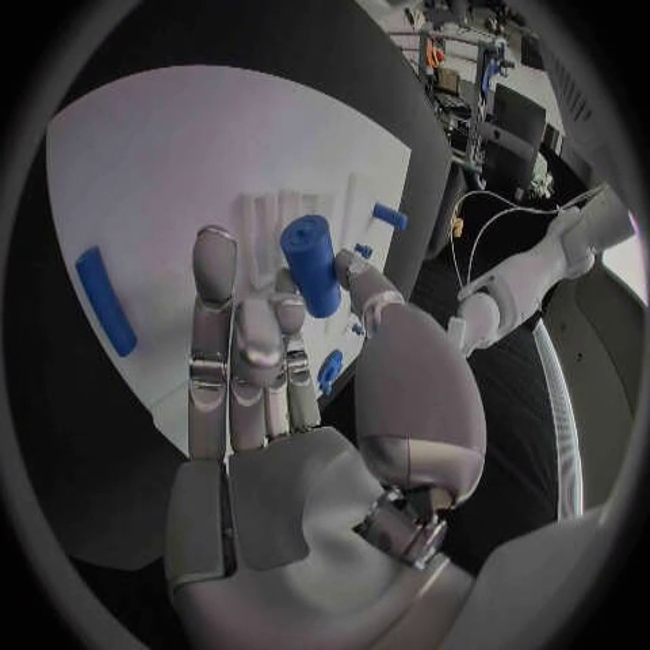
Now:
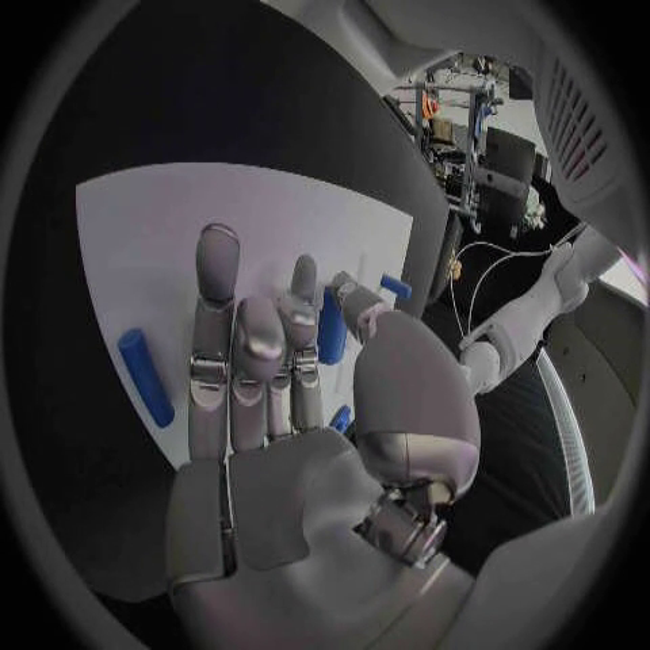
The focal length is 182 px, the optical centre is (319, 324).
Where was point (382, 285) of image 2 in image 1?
[375, 214]
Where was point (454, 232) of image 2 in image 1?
[457, 188]
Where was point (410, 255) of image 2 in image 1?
[409, 193]
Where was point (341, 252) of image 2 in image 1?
[329, 168]
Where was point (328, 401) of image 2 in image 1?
[318, 345]
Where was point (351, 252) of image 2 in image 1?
[340, 170]
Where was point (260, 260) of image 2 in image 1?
[231, 166]
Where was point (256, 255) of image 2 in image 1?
[226, 160]
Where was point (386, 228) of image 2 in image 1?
[381, 154]
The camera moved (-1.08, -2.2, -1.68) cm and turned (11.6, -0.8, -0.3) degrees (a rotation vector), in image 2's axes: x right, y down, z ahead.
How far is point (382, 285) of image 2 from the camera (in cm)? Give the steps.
In image 1: (375, 214)
Lens distortion: too large to triangulate
Depth by eye ≈ 24.1 cm
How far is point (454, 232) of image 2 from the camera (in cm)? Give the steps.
In image 1: (457, 188)
Lens distortion: too large to triangulate
Depth by eye ≈ 118.1 cm
